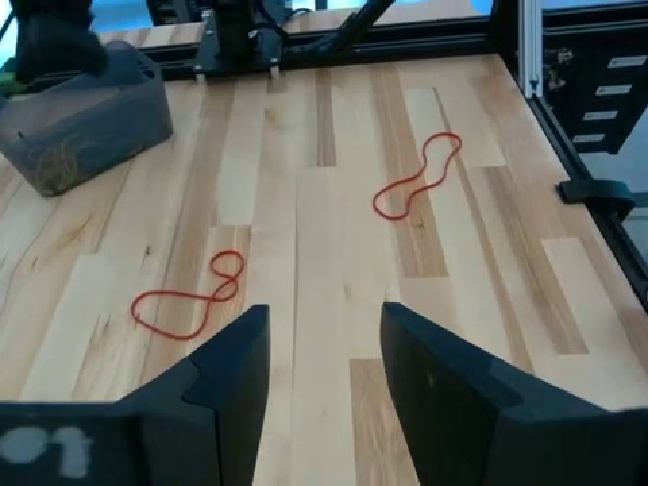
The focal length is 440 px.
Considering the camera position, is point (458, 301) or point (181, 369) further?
point (458, 301)

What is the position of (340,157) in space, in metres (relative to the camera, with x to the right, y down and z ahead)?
(0.018, -0.097, 0.498)

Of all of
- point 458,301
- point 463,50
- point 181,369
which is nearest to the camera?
point 181,369

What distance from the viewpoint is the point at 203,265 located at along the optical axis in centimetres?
40.8

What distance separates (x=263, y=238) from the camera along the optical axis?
42.6cm

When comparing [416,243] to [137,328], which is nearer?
[137,328]

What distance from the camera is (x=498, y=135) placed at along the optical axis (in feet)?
1.678

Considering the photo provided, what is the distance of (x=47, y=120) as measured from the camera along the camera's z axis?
519 mm

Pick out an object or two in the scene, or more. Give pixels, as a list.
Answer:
- red band [193, 300]

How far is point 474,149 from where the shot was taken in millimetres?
498

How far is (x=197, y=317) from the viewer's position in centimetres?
37.1

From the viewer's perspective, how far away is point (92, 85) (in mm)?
533

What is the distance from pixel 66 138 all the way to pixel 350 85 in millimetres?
357

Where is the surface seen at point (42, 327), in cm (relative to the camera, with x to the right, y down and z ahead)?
(-25.2, 7.6, 36.9)

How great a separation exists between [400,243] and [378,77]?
29.3cm

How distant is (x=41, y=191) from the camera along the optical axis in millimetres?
465

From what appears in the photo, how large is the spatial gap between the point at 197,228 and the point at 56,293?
14.6cm

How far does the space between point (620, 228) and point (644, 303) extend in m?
0.083
